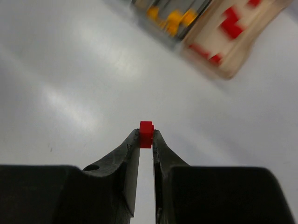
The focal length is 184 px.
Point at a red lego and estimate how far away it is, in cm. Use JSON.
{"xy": [146, 133], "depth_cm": 14.3}
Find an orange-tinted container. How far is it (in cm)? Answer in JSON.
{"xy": [246, 46], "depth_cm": 27.3}
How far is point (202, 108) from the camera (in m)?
0.295
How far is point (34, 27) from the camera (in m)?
0.281
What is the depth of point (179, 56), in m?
0.285
